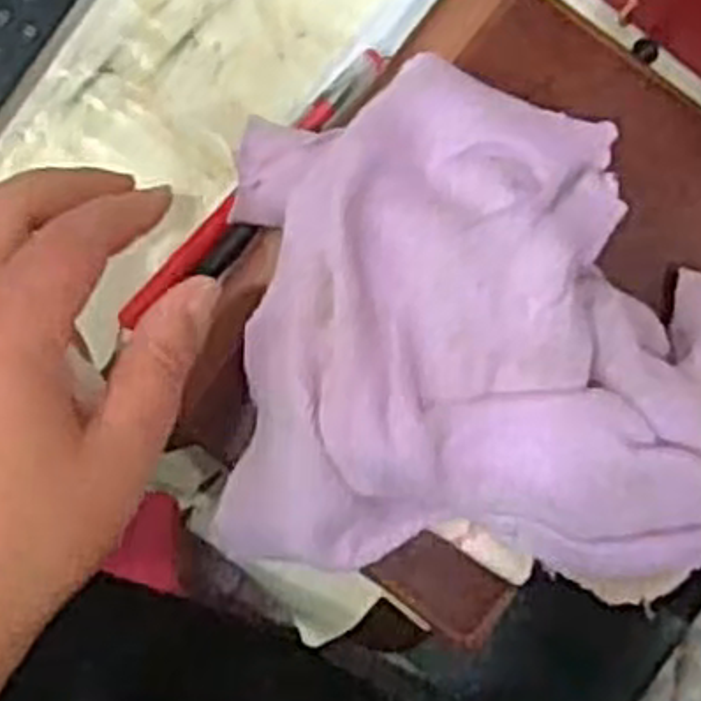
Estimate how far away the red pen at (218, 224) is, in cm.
46.7
